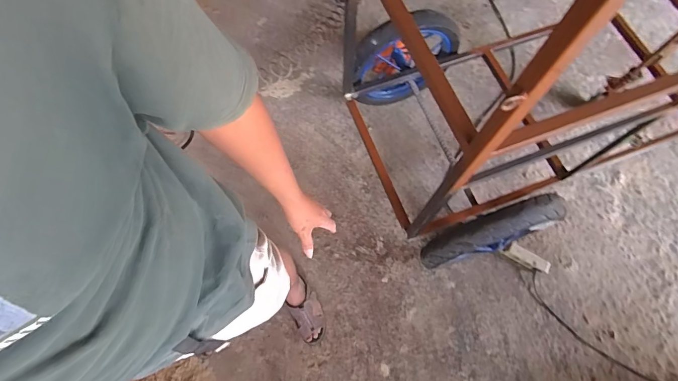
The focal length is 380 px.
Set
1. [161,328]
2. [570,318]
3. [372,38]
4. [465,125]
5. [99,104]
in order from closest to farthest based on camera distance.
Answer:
[99,104] < [161,328] < [465,125] < [372,38] < [570,318]

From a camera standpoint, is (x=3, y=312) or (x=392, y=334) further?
(x=392, y=334)

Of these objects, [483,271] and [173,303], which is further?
[483,271]

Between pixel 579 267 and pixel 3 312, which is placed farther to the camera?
pixel 579 267

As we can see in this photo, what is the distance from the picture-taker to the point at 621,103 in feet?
2.177

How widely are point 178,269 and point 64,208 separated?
0.196 meters

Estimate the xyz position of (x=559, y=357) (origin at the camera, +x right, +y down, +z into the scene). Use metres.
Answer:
(0.807, 0.613, 1.376)

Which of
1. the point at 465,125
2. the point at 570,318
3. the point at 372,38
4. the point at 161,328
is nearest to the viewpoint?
the point at 161,328

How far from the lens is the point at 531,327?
4.609 ft

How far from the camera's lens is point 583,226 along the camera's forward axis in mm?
1549

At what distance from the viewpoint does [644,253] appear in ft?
4.998

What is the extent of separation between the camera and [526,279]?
4.782ft

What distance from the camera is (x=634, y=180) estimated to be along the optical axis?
1632mm

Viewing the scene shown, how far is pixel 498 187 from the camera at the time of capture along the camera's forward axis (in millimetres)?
1558

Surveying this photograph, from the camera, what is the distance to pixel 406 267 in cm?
146.3

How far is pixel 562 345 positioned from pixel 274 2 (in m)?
2.040

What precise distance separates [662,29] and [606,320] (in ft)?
5.186

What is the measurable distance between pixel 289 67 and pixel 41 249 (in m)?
1.578

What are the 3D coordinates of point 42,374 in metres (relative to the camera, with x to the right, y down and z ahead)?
(-0.206, 0.128, 0.261)

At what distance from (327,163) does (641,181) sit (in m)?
1.364

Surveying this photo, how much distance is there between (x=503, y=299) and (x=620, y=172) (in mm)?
807

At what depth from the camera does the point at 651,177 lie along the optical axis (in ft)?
5.360

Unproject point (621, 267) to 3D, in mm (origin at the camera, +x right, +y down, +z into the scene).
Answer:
(1132, 308, 1505)
